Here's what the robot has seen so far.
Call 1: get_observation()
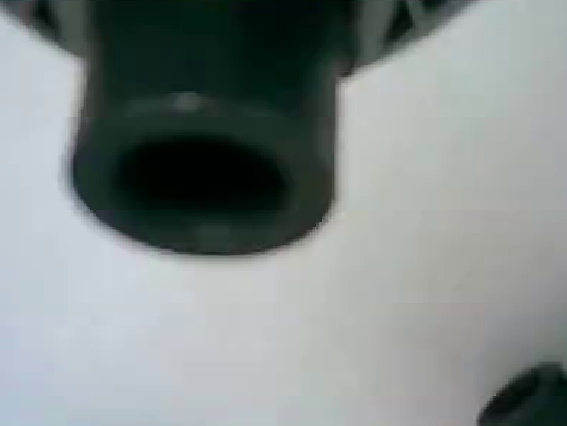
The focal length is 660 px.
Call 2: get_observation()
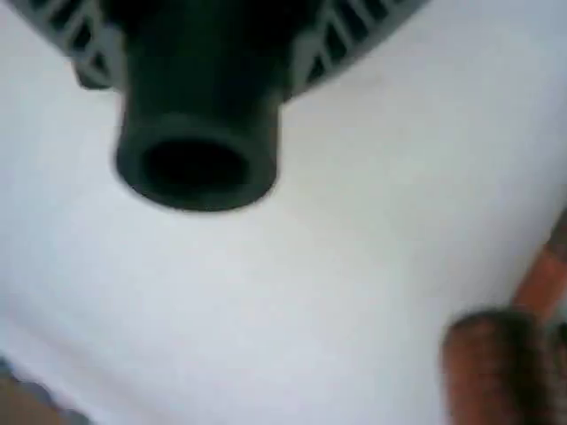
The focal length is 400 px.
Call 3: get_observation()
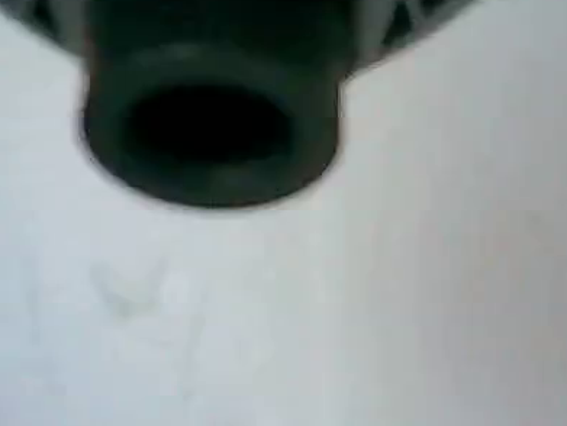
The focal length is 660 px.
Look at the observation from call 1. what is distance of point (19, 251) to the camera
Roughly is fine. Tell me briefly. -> The camera sees point (19, 251) at a depth of 0.28 m.
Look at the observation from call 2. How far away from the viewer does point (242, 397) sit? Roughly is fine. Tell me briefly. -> In camera coordinates, point (242, 397) has a depth of 0.19 m.
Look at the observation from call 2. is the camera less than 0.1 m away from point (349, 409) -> no
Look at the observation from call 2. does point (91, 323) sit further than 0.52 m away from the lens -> no
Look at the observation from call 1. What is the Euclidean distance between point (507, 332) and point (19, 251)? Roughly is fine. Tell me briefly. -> The direct distance between point (507, 332) and point (19, 251) works out to 0.20 m.
